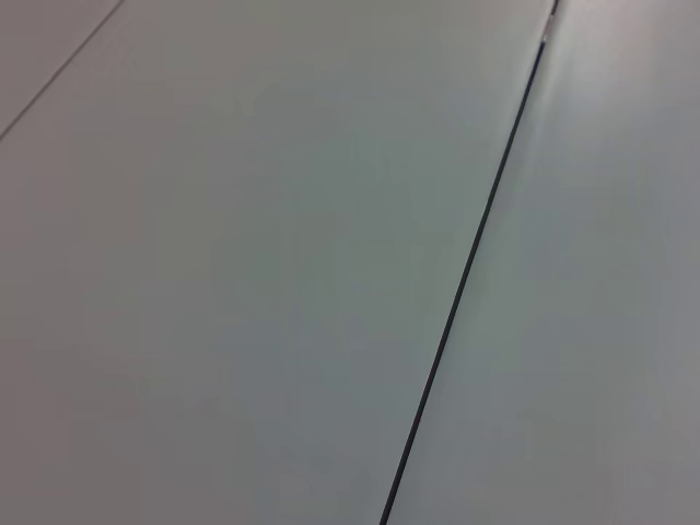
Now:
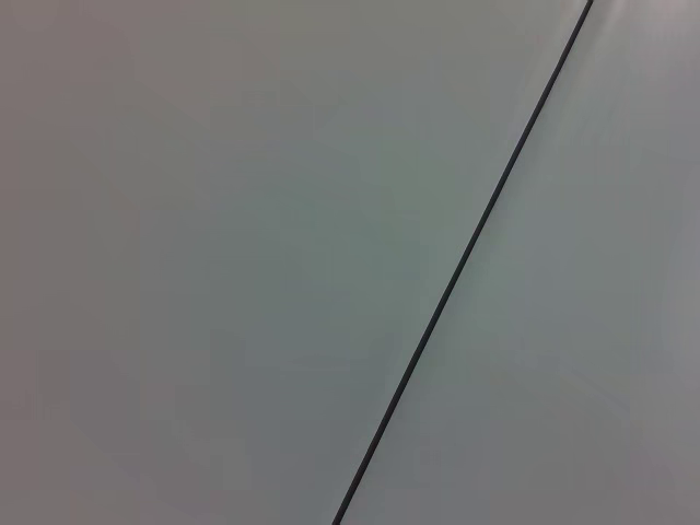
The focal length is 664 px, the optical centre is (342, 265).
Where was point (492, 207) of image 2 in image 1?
[446, 355]
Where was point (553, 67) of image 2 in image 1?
[486, 217]
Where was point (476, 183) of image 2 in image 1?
[428, 333]
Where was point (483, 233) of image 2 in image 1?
[441, 382]
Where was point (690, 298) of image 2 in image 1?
[640, 430]
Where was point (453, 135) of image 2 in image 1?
[402, 289]
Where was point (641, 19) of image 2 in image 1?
[559, 167]
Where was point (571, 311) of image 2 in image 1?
[532, 453]
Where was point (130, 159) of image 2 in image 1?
[96, 344]
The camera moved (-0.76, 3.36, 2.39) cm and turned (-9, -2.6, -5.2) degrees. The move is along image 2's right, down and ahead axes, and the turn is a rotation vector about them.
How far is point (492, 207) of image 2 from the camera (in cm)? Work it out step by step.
Match in image 1: (446, 355)
Lens distortion: small
With the camera's turn undone = (446, 355) rotated by (9, 2.6, 5.2) degrees = (472, 261)
Disparity in y = 261 - 207 = 54 px
Pixels from centre = 261 - 265 = -4 px
Depth = (focal length * move down - pixels from centre * move ahead) / disparity = (664 * 3.36 - (-4) * 2.39) / 54 = (2231.04 - (-9.56)) / 54 = 2240.6 / 54 = 41.5 cm
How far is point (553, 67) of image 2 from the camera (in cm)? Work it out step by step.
Match in image 1: (486, 217)
Lens distortion: small
With the camera's turn undone = (486, 217) rotated by (9, 2.6, 5.2) degrees = (530, 124)
Disparity in y = 124 - 67 = 57 px
Pixels from centre = 124 - 265 = -141 px
Depth = (focal length * move down - pixels from centre * move ahead) / disparity = (664 * 3.36 - (-141) * 2.39) / 57 = (2231.04 - (-336.99)) / 57 = 2568.03 / 57 = 45.1 cm
